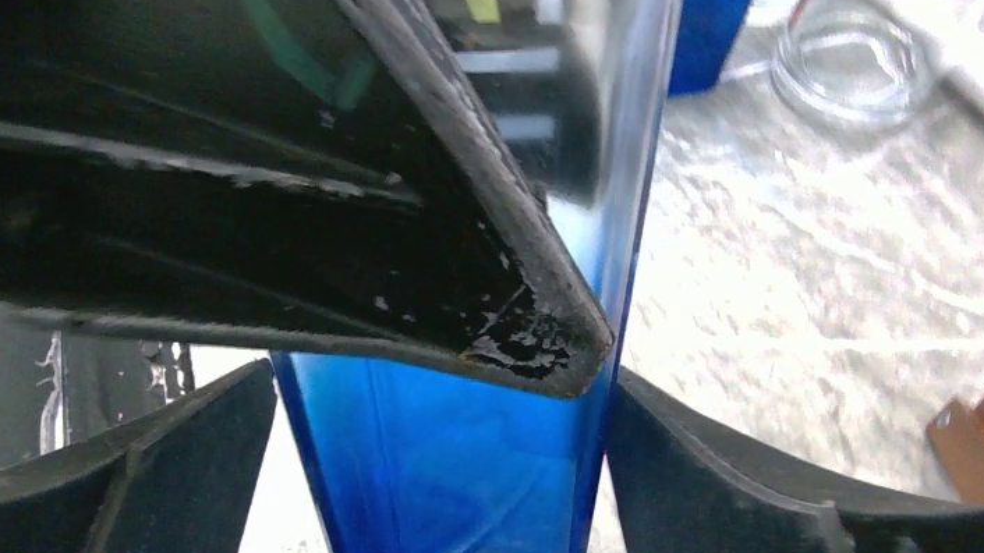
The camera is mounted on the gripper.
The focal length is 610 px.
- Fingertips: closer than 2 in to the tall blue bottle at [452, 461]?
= yep
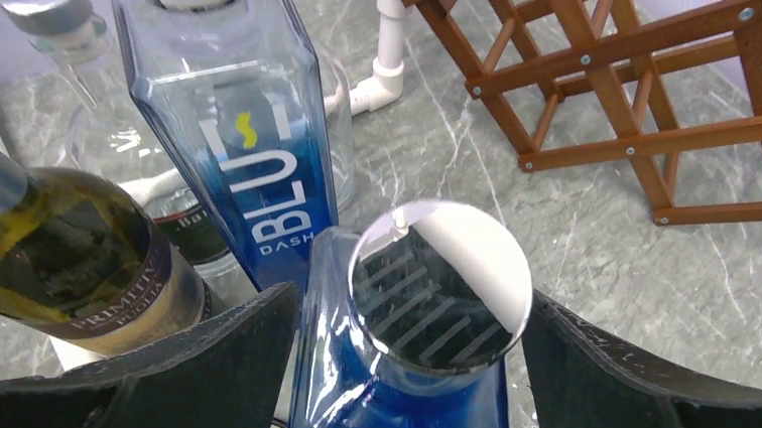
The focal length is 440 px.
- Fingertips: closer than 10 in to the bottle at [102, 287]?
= yep
